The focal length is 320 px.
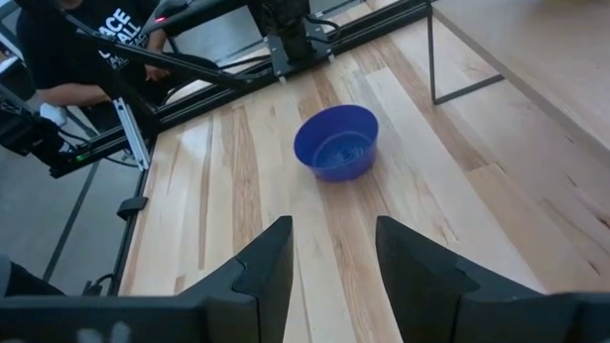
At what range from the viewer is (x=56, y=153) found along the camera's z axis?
2.367 feet

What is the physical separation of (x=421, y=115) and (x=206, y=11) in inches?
34.55

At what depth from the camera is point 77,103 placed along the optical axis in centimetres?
129.1

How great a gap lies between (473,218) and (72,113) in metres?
1.628

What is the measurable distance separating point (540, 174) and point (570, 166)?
30 mm

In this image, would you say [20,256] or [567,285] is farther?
[20,256]

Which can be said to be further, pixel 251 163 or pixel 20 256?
pixel 20 256

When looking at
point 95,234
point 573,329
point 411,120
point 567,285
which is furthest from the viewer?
point 95,234

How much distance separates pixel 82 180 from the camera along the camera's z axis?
7.910ft

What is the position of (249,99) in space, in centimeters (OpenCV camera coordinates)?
(-11.5, -14.9, 66.6)

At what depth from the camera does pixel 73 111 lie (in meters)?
1.457

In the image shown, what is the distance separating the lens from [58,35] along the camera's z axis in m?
0.539

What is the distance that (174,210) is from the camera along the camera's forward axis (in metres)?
0.528

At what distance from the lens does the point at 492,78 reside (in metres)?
0.459

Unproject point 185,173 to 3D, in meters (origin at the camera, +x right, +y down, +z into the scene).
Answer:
(-0.215, 0.005, 0.580)

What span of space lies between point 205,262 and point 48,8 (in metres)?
0.483

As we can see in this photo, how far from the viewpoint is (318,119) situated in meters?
0.477

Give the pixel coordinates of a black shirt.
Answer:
(57,49)
